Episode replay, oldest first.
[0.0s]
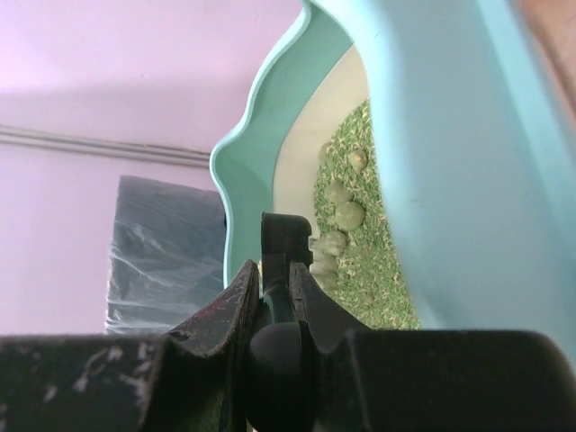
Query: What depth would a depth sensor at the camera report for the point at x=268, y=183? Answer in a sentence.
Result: It's 44.8 cm away.
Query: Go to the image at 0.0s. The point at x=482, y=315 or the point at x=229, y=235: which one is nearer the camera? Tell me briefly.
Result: Should be the point at x=482, y=315.
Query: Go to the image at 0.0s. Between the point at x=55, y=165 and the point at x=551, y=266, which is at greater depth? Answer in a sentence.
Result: The farther one is the point at x=55, y=165.
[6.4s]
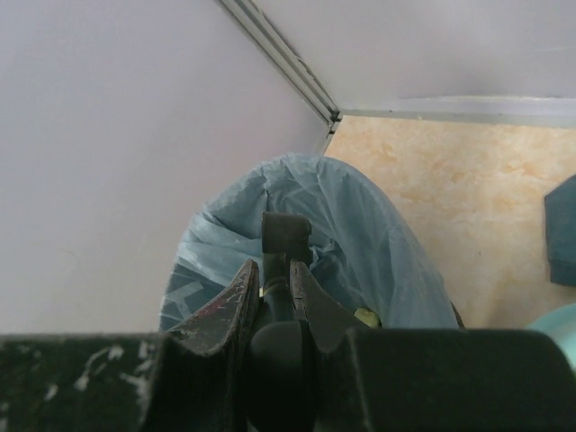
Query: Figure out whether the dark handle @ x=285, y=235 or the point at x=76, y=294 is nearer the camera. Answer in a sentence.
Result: It looks like the dark handle @ x=285, y=235 is nearer.
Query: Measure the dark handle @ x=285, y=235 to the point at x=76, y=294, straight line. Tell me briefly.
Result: Close to 46.0 cm.
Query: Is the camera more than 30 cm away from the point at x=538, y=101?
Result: Yes.
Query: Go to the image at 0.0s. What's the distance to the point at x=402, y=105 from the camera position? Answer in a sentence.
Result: It's roughly 15.3 cm from the lens.
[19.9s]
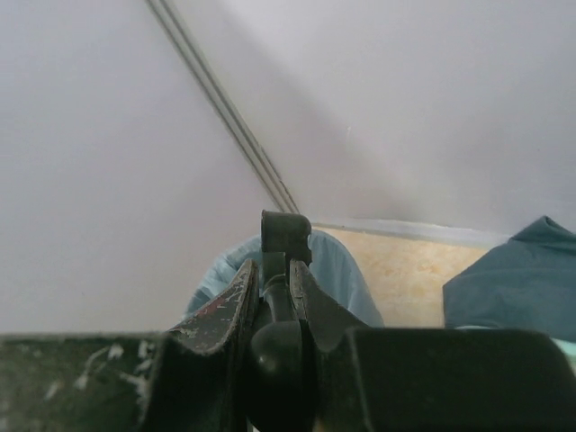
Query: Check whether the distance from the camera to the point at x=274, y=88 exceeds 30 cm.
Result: Yes.
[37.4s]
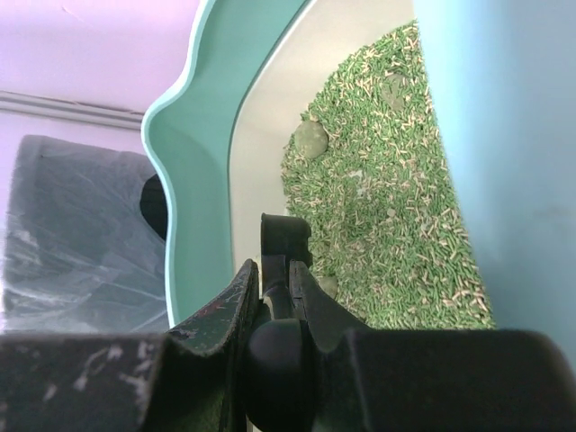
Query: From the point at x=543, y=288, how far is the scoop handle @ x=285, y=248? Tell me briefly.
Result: About 13.1 cm apart.
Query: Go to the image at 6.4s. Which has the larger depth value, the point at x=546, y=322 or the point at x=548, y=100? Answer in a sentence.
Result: The point at x=548, y=100 is the more distant one.
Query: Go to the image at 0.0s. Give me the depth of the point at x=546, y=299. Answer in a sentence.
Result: It's about 13.5 cm away.
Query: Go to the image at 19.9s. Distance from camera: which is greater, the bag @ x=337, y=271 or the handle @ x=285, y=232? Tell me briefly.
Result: the bag
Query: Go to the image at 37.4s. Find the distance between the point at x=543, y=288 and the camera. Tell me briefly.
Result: About 6.0 cm from the camera.
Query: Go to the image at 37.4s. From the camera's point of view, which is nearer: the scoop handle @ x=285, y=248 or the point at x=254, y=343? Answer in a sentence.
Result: That's the point at x=254, y=343.
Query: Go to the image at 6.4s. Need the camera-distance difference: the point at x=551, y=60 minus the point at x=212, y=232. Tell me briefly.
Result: 6.4 cm behind.
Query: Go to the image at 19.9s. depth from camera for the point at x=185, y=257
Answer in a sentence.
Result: It's roughly 73.3 cm from the lens.
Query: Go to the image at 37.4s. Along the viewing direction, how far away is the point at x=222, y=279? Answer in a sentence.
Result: I'd say 33.0 cm.
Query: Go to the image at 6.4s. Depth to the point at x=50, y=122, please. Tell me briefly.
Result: Looks like 44.0 cm.
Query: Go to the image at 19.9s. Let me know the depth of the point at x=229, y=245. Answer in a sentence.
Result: That's 81.5 cm.
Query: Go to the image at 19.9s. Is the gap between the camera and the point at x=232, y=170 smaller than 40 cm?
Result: No.
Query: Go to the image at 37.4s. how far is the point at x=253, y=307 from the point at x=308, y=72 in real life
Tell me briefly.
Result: Somewhere around 25.9 cm.
